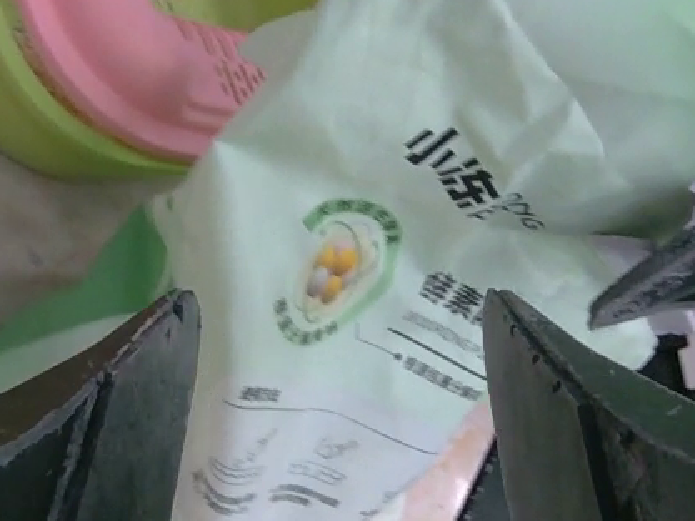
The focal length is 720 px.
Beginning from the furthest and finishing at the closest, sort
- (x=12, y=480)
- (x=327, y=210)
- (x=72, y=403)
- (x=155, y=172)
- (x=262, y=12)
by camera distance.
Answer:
(x=262, y=12) > (x=155, y=172) > (x=327, y=210) > (x=72, y=403) > (x=12, y=480)

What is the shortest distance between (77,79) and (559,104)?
184 mm

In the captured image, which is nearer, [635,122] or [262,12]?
[635,122]

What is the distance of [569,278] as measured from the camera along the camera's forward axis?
210mm

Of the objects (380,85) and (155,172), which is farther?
(155,172)

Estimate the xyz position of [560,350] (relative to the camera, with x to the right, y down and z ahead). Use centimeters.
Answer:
(3.2, 1.3, 10.9)

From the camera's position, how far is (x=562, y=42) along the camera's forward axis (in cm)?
16.7

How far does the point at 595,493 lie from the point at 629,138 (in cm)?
11.9

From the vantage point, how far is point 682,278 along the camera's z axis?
199 mm

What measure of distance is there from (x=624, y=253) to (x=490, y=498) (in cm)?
40.7

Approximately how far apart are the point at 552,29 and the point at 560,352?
0.295 ft

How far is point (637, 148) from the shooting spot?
18.3 centimetres

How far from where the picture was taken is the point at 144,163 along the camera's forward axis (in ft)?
0.98

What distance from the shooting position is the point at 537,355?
10.9 cm

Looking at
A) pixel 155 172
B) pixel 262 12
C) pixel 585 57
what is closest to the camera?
pixel 585 57

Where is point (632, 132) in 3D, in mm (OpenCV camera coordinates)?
(72, -33, 180)

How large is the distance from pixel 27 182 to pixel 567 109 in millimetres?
270

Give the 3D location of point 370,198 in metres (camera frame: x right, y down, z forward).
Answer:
(0.006, -0.017, 0.194)

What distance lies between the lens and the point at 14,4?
0.26 m

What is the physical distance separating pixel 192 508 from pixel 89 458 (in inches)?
6.14

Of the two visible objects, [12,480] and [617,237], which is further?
[617,237]

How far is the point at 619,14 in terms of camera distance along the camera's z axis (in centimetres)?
16.4

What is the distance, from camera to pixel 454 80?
17.0 cm
